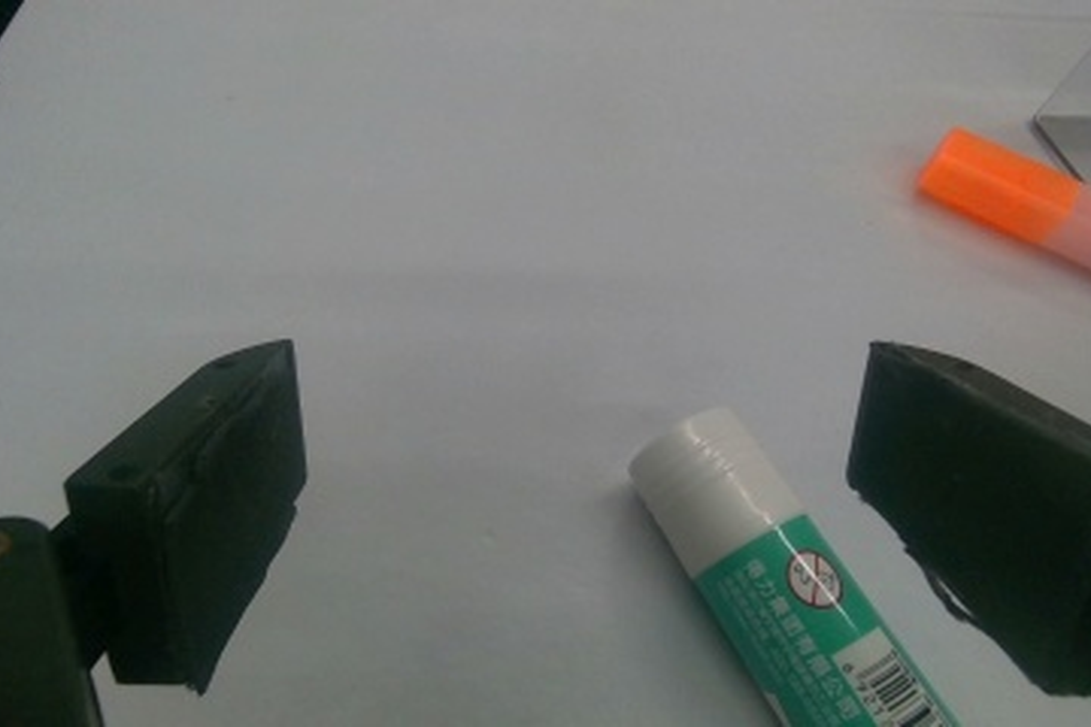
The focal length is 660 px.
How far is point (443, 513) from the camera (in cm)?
14.3
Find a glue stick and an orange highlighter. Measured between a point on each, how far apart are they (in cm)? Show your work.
Glue stick: at (837, 673), depth ≈ 10.8 cm
Orange highlighter: at (980, 177), depth ≈ 20.0 cm
Gap across the image ≈ 14.1 cm
Depth gap = 20.0 - 10.8 = 9.2 cm
Total distance = sqrt(gap across the image^2 + depth gap^2) = sqrt(14.1^2 + 9.2^2) = 16.8 cm
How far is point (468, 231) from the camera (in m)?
0.190
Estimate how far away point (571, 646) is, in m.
0.129
